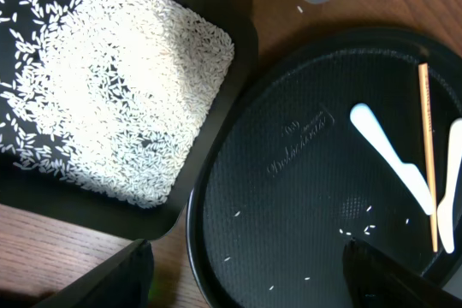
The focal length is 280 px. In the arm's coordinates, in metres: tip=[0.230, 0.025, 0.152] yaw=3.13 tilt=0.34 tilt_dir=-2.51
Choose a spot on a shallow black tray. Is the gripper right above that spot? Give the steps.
Shallow black tray: at (301, 192)
Going straight down, the gripper lands at: (200, 149)
Offset right in the image ≈ 0.101 m
Offset up in the image ≈ -0.051 m
Image right, in the arm's axes = (cos(yaw), sin(yaw)) = (cos(3.13), sin(3.13)) = (-1.000, 0.012)
Image up, in the arm's axes = (-sin(yaw), cos(yaw)) = (-0.012, -1.000)
Move = offset right × image right + offset up × image up = 0.101 × (-1.000, 0.012) + (-0.051) × (-0.012, -1.000) = (-0.100, 0.052) m
Target = tip + move = (0.230, 0.025) + (-0.100, 0.052) = (0.130, 0.077) m
Distance to move = √((-0.100)² + 0.052²) = 0.113 m
Lined up (within 0.02 m)? 0.113 ≥ 0.02, so no
